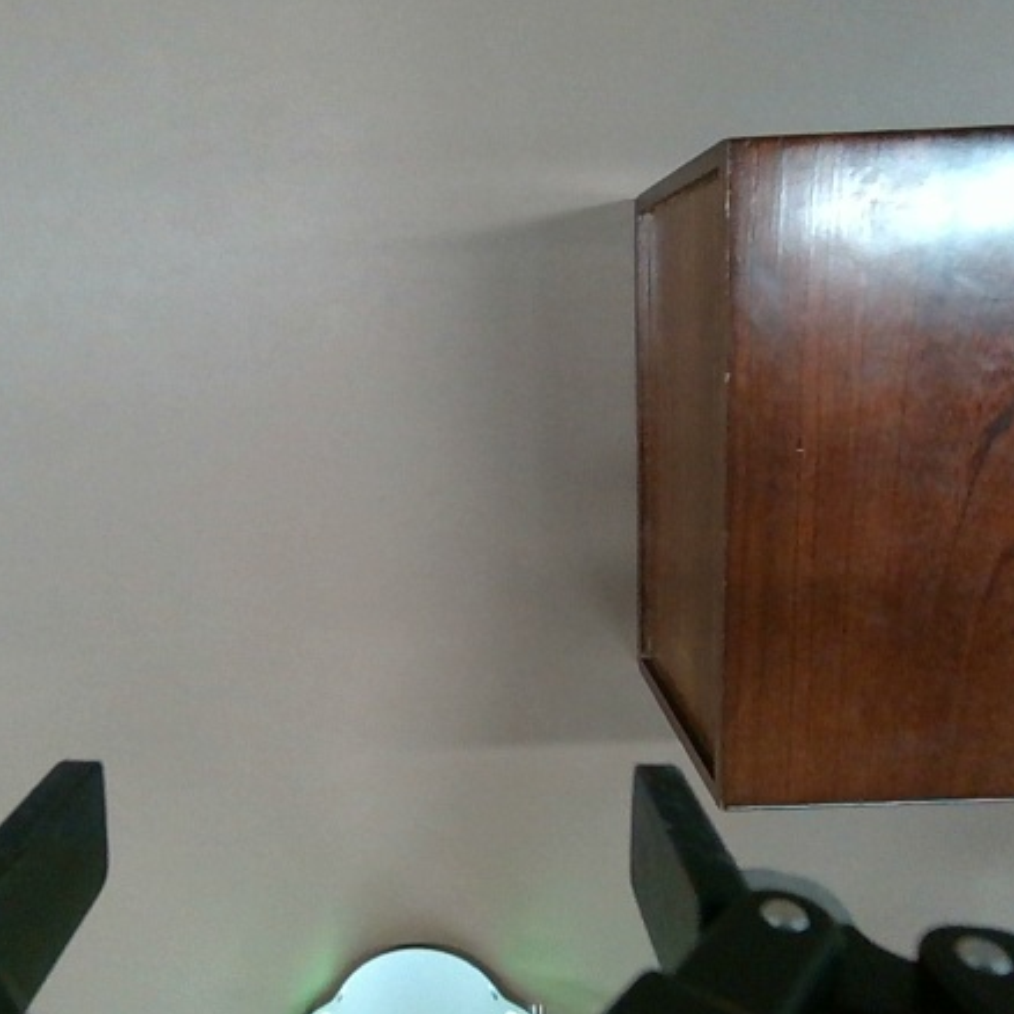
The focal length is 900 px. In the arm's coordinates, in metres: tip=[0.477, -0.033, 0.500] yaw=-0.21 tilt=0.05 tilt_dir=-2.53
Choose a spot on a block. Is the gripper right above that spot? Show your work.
Block: at (897, 325)
Spot straight below the gripper: (432, 473)
Error right in the image ≈ 0.233 m
Error up in the image ≈ 0.095 m
Image right, in the arm's axes = (cos(yaw), sin(yaw)) = (cos(-0.21), sin(-0.21)) = (0.978, -0.208)
Image up, in the arm's axes = (-sin(yaw), cos(yaw)) = (0.208, 0.978)
Move = error right * image right + error up * image up = 0.233 * (0.978, -0.208) + 0.095 * (0.208, 0.978) = (0.248, 0.044) m
Goal = tip + move = (0.477, -0.033) + (0.248, 0.044) = (0.725, 0.011) m
Length of the move = sqrt(0.248^2 + 0.044^2) = 0.252 m
Lined up (within 0.02 m)? 0.252 >= 0.02, so no
